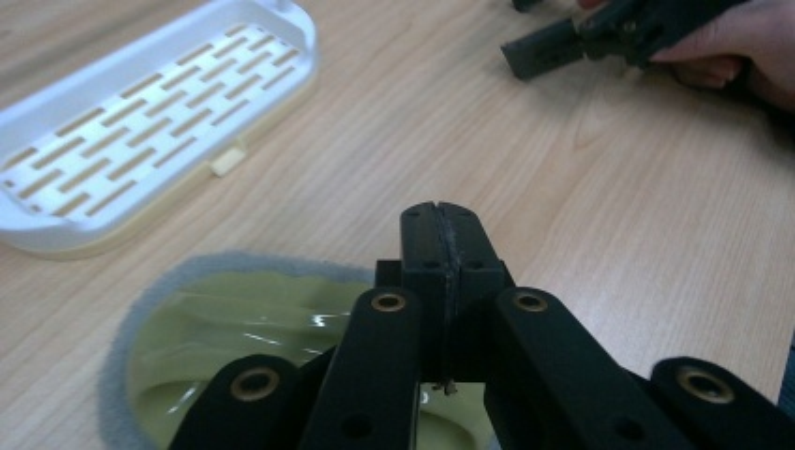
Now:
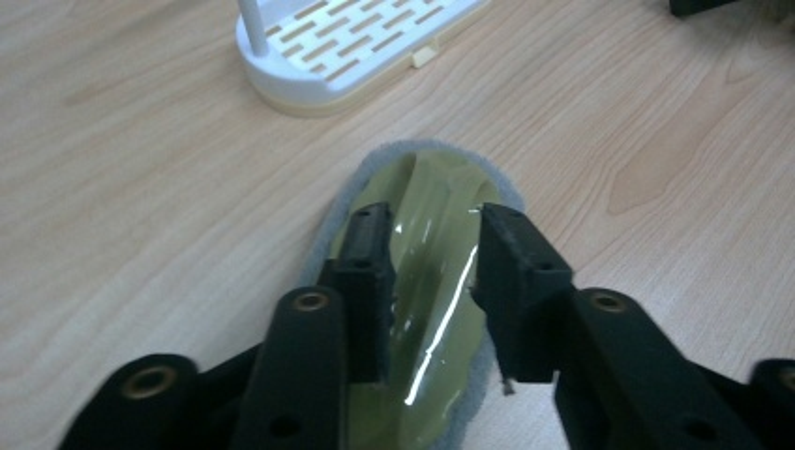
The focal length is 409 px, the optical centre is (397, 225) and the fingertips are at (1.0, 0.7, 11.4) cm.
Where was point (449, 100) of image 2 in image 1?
[259, 211]
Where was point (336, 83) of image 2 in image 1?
[99, 217]
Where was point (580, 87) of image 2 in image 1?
[416, 173]
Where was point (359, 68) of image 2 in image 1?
[133, 193]
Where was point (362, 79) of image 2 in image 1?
[138, 206]
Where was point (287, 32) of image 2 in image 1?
[43, 156]
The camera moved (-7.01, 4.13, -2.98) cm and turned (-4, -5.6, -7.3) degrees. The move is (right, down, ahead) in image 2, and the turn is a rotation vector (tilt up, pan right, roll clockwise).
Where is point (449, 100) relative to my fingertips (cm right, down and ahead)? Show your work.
Same point in image 1: (259, 211)
Lens distortion: small
With the camera's turn undone = (259, 211) rotated by (4, 5.6, 7.3) degrees = (306, 169)
Disparity in x = 306 − 449 = -143 px
Pixels from centre = 306 − 397 = -91 px
Depth = (focal length × move right − pixels from centre × move ahead) ÷ disparity = (409 × (-7.01) − (-91) × (-2.98)) ÷ (-143) = (-2867.09 − 271.18) ÷ (-143) = -3138.27 ÷ (-143) = 21.9 cm
Right of the camera = (x − centre x) × depth ÷ focal length = (449 − 397) × 21.9 ÷ 409 = 2.8 cm
Down from the camera = (y − centre y) × depth ÷ focal length = (100 − 225) × 21.9 ÷ 409 = -6.7 cm
From the fingertips = (right, down, depth) − fingertips = (2.8, -6.7, 21.9) − (1.0, 0.7, 11.4) = (1.8, -7.4, 10.5) cm
Between the fingers? no
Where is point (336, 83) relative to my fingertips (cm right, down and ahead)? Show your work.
Same point in image 1: (99, 217)
Lens distortion: small
With the camera's turn undone = (99, 217) rotated by (4, 5.6, 7.3) degrees = (159, 156)
Disparity in x = 159 − 336 = -177 px
Pixels from centre = 159 − 397 = -238 px
Depth = (focal length × move right − pixels from centre × move ahead) ÷ disparity = (409 × (-7.01) − (-238) × (-2.98)) ÷ (-177) = (-2867.09 − 709.24) ÷ (-177) = -3576.33 ÷ (-177) = 20.2 cm
Right of the camera = (x − centre x) × depth ÷ focal length = (336 − 397) × 20.2 ÷ 409 = -3.0 cm
Down from the camera = (y − centre y) × depth ÷ focal length = (83 − 225) × 20.2 ÷ 409 = -7.0 cm
From the fingertips = (right, down, depth) − fingertips = (-3.0, -7.0, 20.2) − (1.0, 0.7, 11.4) = (-4.0, -7.7, 8.8) cm
Between the fingers? no
